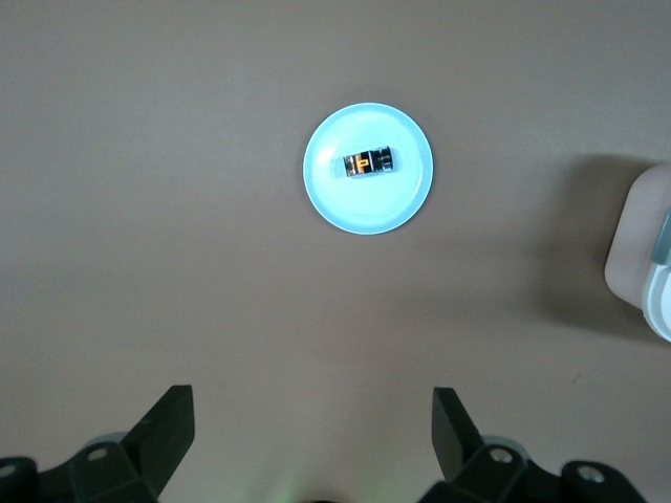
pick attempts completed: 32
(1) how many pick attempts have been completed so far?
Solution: 32 pick attempts have been completed so far.
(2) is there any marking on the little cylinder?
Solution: yes, it has a dark wrapper with an orange marking on it.
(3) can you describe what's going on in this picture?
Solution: a light blue plate sits on a plain greyish surface with a small battery-like cylinder lying on it. a whitish container with some blue-grey on it is partly in view at the right edge. two black gripper fingers poke in from the bottom.
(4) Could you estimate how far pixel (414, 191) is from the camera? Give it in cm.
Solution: 59.0
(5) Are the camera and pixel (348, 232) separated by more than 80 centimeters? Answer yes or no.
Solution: no
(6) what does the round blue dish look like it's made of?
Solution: smooth plastic, by the look of it
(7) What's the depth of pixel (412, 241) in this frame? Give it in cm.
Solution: 61.3
